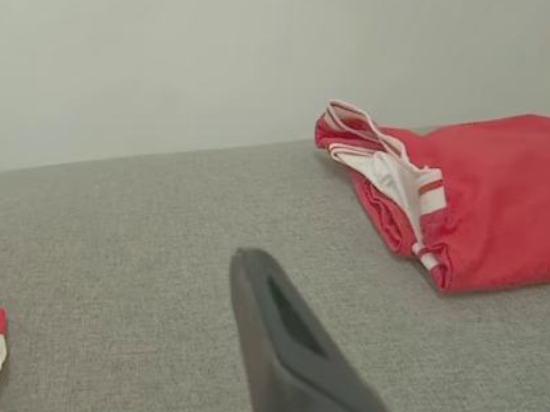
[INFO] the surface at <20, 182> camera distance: 45 cm
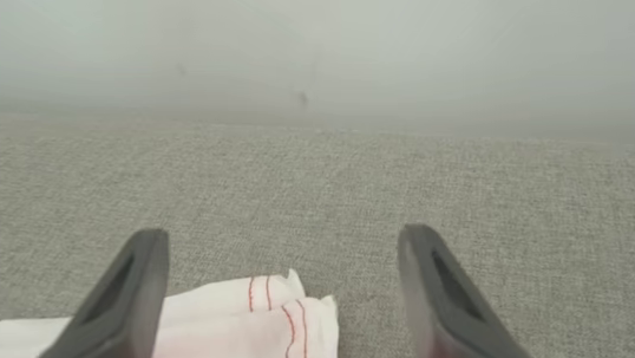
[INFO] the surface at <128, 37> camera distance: 44 cm
